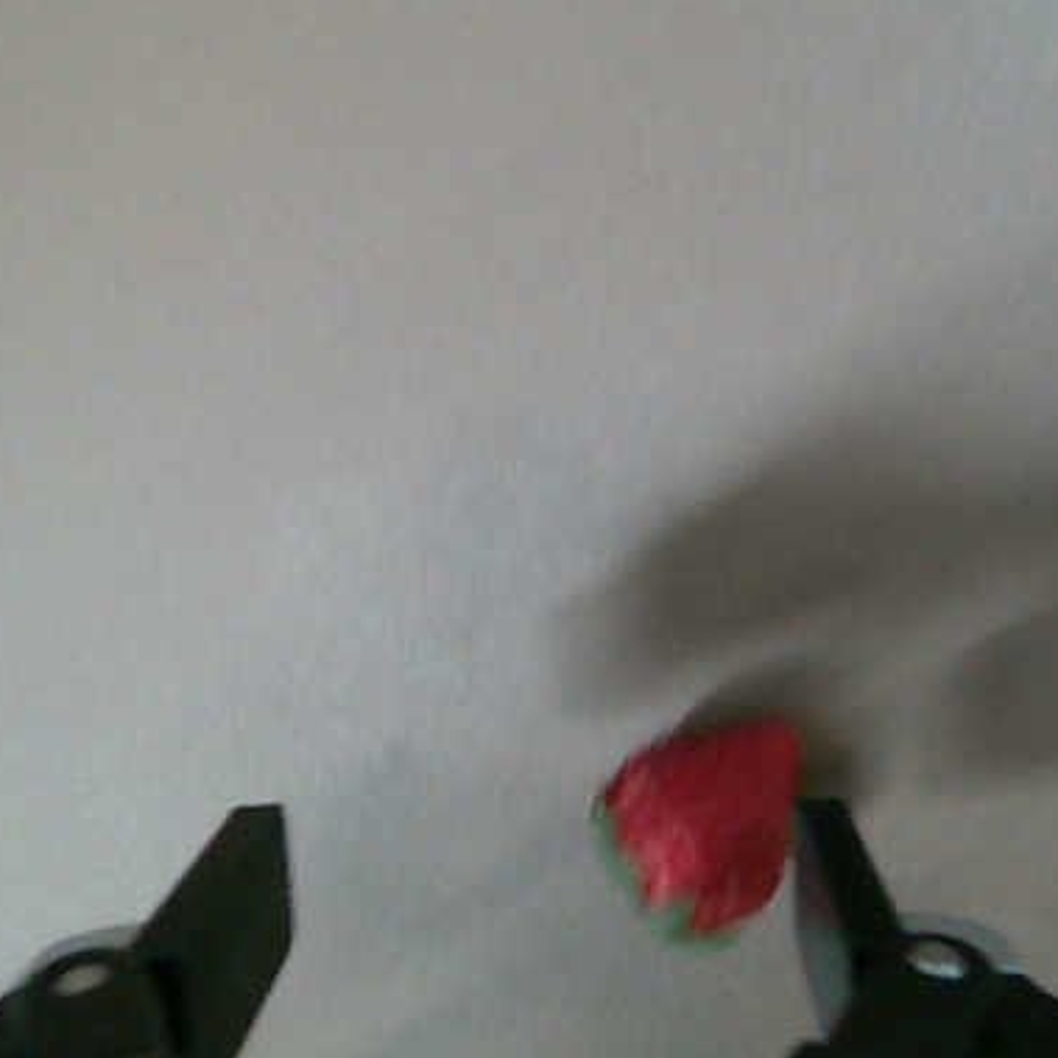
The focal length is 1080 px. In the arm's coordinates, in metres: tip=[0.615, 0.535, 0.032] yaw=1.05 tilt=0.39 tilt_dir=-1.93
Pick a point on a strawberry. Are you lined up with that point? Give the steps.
Strawberry: at (696, 813)
Spot straight below the gripper: (611, 753)
Error right in the picture ~ 0.023 m
Error up in the picture ~ 0.006 m (measured parallel to the ground, though from here the point appears below the landing spot)
Picture right, in the arm's axes = (cos(yaw), sin(yaw)) = (cos(1.05), sin(1.05)) = (0.498, 0.867)
Picture up, in the arm's axes = (-sin(yaw), cos(yaw)) = (-0.867, 0.498)
Move = error right * picture right + error up * picture up = 0.023 * (0.498, 0.867) + 0.006 * (-0.867, 0.498) = (0.006, 0.023) m
Target = tip + move = (0.615, 0.535) + (0.006, 0.023) = (0.621, 0.558) m
Distance to move = sqrt(0.006**2 + 0.023**2) = 0.024 m
Lined up (within 0.02 m)? 0.024 >= 0.02, so no
